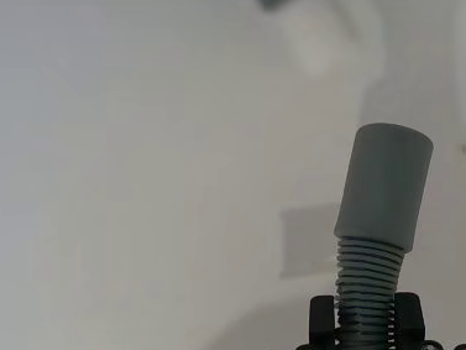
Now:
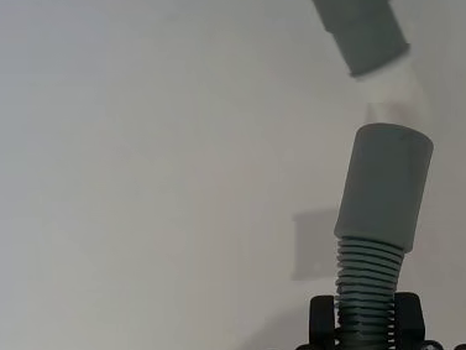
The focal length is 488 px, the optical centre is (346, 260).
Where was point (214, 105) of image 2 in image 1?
[58, 51]
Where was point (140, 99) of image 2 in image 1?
out of view
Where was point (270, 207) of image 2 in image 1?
[135, 151]
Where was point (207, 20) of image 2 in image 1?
out of view
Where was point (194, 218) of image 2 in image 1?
[55, 172]
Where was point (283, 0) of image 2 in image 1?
out of view
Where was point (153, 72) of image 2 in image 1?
out of view
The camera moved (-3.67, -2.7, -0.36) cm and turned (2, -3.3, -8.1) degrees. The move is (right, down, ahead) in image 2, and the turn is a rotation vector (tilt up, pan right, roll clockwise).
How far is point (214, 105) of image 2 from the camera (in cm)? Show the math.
Match in image 1: (58, 51)
Lens distortion: small
Corrected for the turn = (58, 51) rotated by (-2, 3.3, 8.1) degrees = (128, 42)
Shift in x = 128 - 214 = -86 px
Pixels from centre = 128 - 346 = -218 px
Depth = (focal length * move right - pixels from centre * move ahead) / shift = (488 * (-3.67) - (-218) * (-0.36)) / (-86) = (-1790.96 - 78.48) / (-86) = -1869.44 / (-86) = 21.7 cm
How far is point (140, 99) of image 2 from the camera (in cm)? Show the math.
Match in image 1: out of view, so can't triangulate
Estimated depth ~ 20.6 cm
